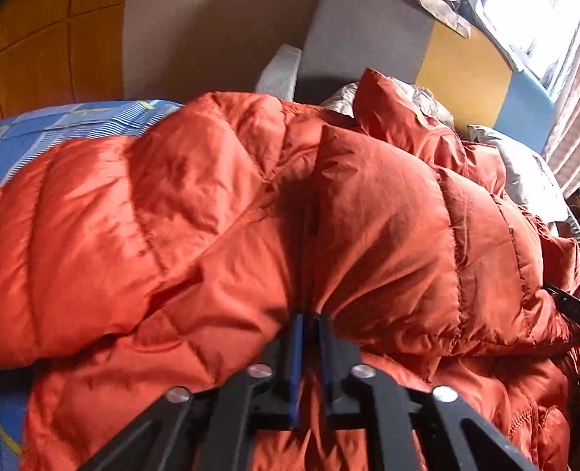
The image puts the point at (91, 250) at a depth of 9 cm.
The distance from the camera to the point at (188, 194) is 13 cm.
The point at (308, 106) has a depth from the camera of 22 cm.
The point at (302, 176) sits 16 cm from the camera.
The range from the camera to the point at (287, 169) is 16 cm.
